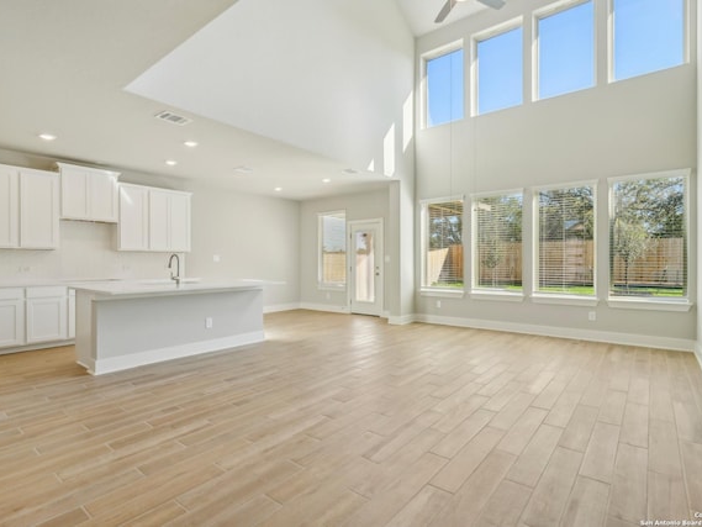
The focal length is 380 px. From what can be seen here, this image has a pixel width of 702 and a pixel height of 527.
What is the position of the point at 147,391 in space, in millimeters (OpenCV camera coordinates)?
(-1817, 1143, 3432)

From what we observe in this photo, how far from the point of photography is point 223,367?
421 cm

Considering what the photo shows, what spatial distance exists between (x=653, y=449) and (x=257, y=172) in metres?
6.00

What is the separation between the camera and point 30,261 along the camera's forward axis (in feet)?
17.6

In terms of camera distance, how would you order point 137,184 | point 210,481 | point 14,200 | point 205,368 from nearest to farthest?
1. point 210,481
2. point 205,368
3. point 14,200
4. point 137,184

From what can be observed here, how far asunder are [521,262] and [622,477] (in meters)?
4.57

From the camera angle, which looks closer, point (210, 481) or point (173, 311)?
point (210, 481)

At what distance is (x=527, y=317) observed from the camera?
20.2ft

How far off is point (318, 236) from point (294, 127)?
4399mm

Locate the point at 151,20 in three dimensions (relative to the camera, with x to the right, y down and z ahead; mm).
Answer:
(-1284, -1561, 2470)

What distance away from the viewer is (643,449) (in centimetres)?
238

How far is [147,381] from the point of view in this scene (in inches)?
146

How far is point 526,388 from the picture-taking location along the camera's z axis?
3.55 metres

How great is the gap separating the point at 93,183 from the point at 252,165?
91.3 inches

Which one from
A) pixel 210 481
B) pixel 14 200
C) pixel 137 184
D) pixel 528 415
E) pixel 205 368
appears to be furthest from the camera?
pixel 137 184

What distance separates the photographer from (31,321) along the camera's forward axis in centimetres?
496

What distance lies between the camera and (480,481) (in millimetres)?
2033

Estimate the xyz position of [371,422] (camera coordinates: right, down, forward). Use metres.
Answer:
(0.15, 1.15, 2.78)

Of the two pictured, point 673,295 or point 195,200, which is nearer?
point 673,295

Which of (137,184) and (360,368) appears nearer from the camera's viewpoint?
(360,368)

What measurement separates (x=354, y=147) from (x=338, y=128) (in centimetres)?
44

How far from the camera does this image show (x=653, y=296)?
205 inches

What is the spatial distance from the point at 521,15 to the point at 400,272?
15.6ft
